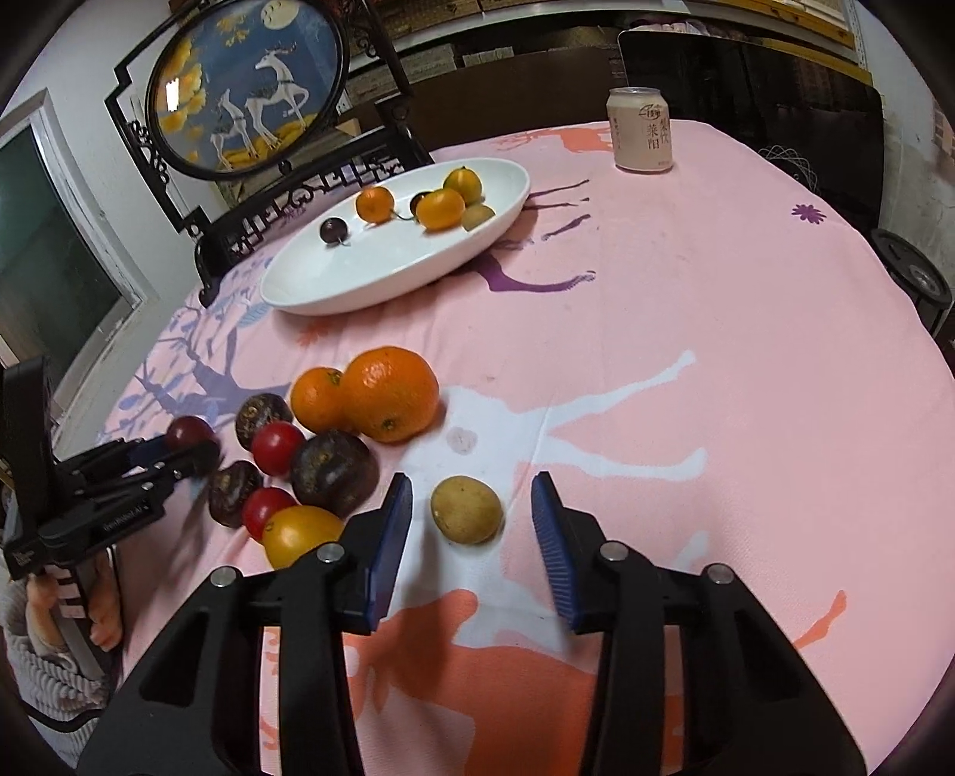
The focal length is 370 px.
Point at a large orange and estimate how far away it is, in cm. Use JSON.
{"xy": [389, 386], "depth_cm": 14.9}
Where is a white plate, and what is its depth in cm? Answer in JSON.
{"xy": [389, 259], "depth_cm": 28.9}
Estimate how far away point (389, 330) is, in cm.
23.2
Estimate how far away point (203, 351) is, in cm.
32.4
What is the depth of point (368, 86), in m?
0.883
